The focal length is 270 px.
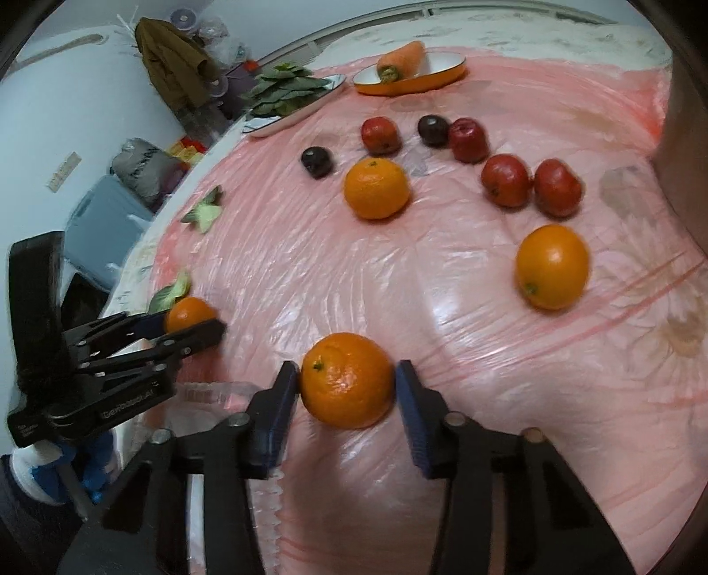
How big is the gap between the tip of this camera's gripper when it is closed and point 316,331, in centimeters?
3.0

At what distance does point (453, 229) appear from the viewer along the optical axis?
0.468ft

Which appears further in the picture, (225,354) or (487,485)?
(225,354)

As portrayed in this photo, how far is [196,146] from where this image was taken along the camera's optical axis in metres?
1.419

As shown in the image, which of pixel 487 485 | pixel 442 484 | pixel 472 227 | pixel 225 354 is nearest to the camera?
pixel 487 485

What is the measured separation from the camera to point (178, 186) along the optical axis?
47.9 centimetres

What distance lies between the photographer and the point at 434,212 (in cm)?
15.5

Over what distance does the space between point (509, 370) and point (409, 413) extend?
4.7 cm

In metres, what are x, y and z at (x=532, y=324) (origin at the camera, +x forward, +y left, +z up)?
(0.099, -0.082, -0.013)

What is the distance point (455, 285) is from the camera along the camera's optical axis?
12.6 cm

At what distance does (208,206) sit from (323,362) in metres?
0.238

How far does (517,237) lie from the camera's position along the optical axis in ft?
0.399

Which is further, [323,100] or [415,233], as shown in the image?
[323,100]

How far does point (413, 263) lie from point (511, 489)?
0.382ft

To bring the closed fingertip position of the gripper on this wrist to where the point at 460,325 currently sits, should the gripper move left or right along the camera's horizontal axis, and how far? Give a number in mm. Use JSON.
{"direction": "right", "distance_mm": 51}

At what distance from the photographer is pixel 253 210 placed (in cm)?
22.6

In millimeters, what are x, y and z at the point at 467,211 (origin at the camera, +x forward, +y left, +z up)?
(145, -72, 51)

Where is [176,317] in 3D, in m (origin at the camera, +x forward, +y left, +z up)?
(0.170, 0.123, -0.016)

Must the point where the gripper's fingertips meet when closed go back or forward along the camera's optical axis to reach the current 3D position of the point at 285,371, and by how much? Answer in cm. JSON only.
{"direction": "back", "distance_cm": 2.0}

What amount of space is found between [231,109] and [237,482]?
2.182 meters

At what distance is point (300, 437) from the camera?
4.83 inches

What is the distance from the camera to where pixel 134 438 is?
155 mm

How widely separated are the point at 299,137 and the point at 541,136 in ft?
0.814

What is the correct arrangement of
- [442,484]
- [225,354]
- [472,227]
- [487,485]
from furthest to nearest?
[225,354], [472,227], [442,484], [487,485]

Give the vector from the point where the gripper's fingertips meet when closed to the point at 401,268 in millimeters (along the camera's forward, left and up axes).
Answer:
(15, -28, 51)

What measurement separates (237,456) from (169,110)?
78.84 inches

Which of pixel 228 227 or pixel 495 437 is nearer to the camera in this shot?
pixel 495 437
